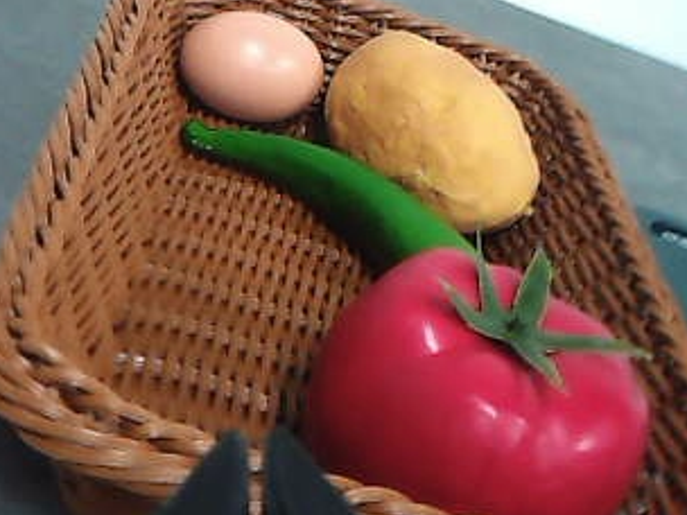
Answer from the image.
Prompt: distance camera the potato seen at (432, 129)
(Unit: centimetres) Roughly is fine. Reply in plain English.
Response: Relative to the camera, the potato seen at (432, 129) sits at a depth of 37 cm.

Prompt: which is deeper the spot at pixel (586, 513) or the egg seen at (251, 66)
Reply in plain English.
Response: Given the spot at pixel (586, 513) and the egg seen at (251, 66), the farther one from the lens is the egg seen at (251, 66).

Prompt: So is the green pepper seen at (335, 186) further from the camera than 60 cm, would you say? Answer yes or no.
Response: no

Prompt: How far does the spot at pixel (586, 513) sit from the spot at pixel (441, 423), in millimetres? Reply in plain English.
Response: As the crow flies, the spot at pixel (441, 423) to the spot at pixel (586, 513) is 39 mm.

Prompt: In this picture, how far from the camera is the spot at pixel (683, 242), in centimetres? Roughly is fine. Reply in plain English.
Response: The camera sees the spot at pixel (683, 242) at a depth of 53 cm.

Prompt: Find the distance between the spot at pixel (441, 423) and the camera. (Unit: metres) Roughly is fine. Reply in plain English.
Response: The spot at pixel (441, 423) lies at roughly 0.23 m from the camera.

